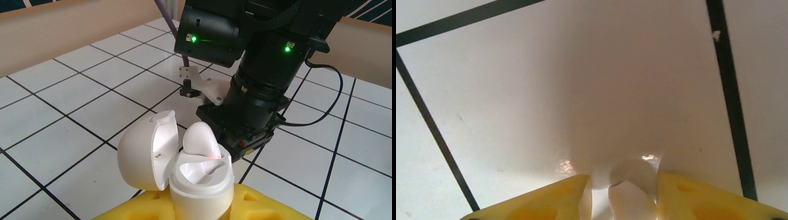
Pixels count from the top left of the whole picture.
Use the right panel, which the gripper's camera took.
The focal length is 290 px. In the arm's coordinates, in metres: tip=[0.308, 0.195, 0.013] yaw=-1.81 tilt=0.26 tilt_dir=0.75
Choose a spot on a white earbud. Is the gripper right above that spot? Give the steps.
White earbud: at (629, 197)
Going straight down, the gripper lands at: (624, 188)
Offset right in the picture ≈ 0.002 m
Offset up in the picture ≈ 0.000 m
Picture right, in the arm's axes = (cos(yaw), sin(yaw)) = (cos(-1.81), sin(-1.81)) = (-0.237, -0.972)
Picture up, in the arm's axes = (-sin(yaw), cos(yaw)) = (0.972, -0.237)
Move = offset right × picture right + offset up × picture up = 0.002 × (-0.237, -0.972) + 0.000 × (0.972, -0.237) = (0.000, -0.002) m
New position = tip + move = (0.308, 0.195) + (0.000, -0.002) = (0.308, 0.193) m
Distance to move = √(0.000² + (-0.002)²) = 0.002 m
Lined up (within 0.02 m)? 0.002 < 0.02, so yes
